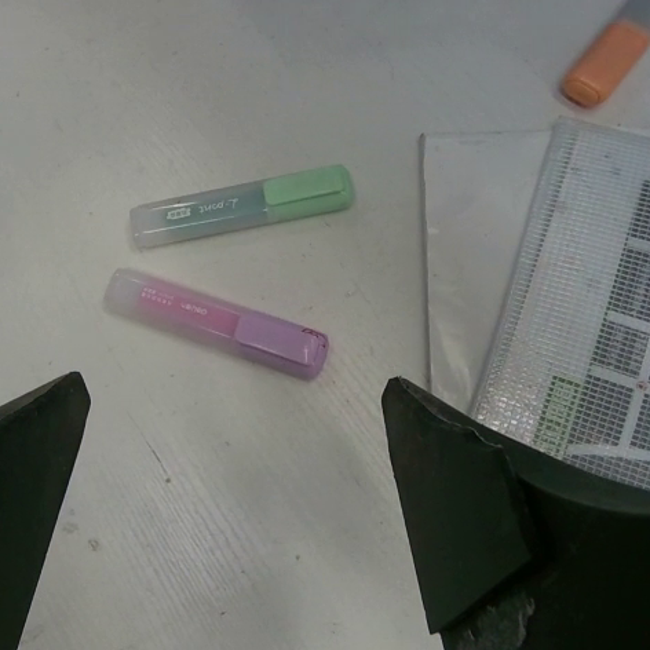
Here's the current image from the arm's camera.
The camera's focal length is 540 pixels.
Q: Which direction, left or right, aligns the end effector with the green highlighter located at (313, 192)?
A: Right
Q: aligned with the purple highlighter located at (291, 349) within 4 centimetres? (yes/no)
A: No
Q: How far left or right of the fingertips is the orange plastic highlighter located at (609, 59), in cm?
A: Right: 18.5 centimetres
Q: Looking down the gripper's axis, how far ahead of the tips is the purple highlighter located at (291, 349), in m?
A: About 0.075 metres
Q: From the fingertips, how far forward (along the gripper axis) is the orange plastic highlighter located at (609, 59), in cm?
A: About 19.9 centimetres
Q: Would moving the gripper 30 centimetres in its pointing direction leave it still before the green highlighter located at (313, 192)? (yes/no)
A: No
